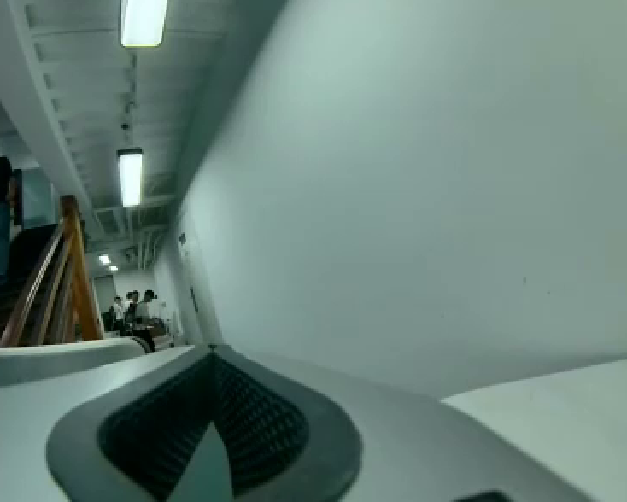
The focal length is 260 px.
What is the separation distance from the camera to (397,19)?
1.988 feet

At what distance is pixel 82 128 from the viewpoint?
1360mm

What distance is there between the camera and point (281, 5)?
873mm

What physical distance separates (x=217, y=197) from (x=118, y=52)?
4.161ft

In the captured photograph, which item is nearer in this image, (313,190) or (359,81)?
(359,81)

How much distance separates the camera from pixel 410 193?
2.566 feet

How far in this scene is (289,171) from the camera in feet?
3.87

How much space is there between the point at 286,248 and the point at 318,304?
331 mm

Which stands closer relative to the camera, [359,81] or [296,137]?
[359,81]

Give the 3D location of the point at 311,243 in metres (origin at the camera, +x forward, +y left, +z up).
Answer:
(1.187, 0.006, 0.034)

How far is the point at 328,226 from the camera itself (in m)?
1.08

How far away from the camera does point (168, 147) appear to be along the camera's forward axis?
7.351 ft

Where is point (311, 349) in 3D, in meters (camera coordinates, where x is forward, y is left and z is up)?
(1.369, -0.007, -0.516)

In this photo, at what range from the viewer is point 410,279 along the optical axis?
33.58 inches

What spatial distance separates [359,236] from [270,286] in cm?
77.4

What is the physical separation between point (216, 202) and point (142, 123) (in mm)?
982

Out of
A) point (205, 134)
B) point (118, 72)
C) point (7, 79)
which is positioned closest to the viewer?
point (7, 79)

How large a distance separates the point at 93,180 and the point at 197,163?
1.36 m

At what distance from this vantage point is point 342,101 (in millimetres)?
854

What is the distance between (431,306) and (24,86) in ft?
6.83

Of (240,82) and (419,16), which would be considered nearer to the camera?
(419,16)

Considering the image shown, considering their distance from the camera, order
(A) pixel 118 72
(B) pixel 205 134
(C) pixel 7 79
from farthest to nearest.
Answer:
(B) pixel 205 134 → (A) pixel 118 72 → (C) pixel 7 79

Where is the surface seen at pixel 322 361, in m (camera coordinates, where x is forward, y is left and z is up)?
(1.319, -0.062, -0.558)
